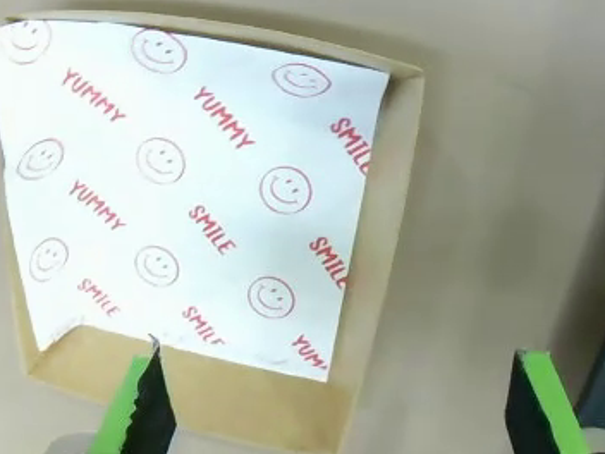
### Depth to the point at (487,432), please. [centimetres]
Roughly 24.1 cm

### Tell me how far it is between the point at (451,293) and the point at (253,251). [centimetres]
Roughly 7.2 cm

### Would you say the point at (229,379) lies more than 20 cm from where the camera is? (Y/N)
Y

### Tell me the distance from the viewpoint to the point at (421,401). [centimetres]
Roughly 23.9 cm

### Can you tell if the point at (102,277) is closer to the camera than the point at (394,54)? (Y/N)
N

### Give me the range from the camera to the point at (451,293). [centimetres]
Roughly 21.8 cm

